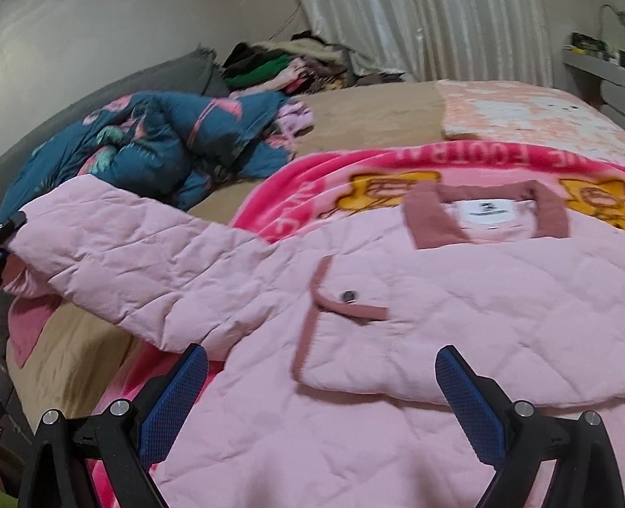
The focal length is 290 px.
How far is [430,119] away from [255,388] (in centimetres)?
83.7

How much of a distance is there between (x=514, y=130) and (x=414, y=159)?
1.218ft

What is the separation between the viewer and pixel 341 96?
4.184ft

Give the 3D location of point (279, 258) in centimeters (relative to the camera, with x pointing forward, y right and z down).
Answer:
(36.0, -4.1, 0.5)

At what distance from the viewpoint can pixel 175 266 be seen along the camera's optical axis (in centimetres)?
29.9

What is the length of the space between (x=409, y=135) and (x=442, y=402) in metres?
0.676

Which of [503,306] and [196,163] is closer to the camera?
[503,306]

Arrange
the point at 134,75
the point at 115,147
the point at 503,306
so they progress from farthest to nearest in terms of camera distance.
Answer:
the point at 134,75, the point at 115,147, the point at 503,306

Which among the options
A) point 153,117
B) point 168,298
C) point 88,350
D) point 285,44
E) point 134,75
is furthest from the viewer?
point 285,44

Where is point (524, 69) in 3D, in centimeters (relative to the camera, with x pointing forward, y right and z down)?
(155.2, 180.6, -164.9)

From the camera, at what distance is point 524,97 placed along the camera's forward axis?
0.792 m

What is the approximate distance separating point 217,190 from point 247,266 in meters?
0.493

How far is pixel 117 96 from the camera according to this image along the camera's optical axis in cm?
110.3

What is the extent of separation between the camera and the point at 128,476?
39mm

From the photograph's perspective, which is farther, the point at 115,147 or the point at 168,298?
the point at 115,147

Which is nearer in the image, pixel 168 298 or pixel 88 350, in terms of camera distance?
pixel 168 298

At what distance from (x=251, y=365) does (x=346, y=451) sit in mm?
121

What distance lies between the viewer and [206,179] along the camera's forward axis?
72.9 centimetres

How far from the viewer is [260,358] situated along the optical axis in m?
0.256

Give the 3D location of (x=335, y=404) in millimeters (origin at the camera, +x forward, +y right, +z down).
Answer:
(208, 18, 122)

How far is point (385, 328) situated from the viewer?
223 mm

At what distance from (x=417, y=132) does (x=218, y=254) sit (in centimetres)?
61.7

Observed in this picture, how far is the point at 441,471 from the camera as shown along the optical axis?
14.0 cm
